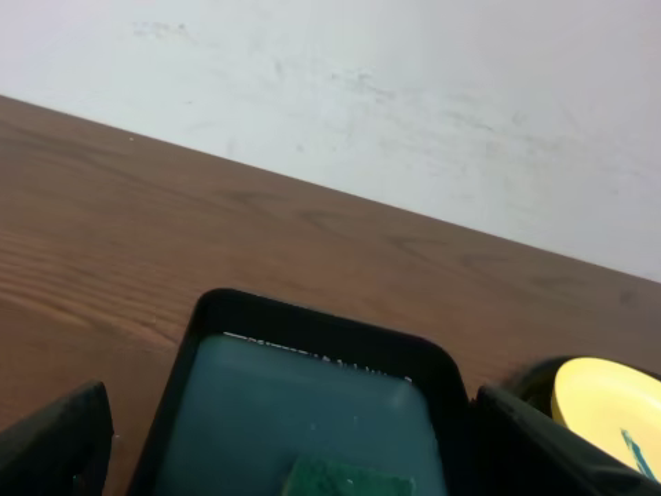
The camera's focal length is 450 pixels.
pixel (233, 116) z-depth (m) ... 0.550
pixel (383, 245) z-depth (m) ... 0.516
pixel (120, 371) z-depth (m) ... 0.265
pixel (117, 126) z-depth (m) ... 0.543
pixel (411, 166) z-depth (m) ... 0.611
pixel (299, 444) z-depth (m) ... 0.265
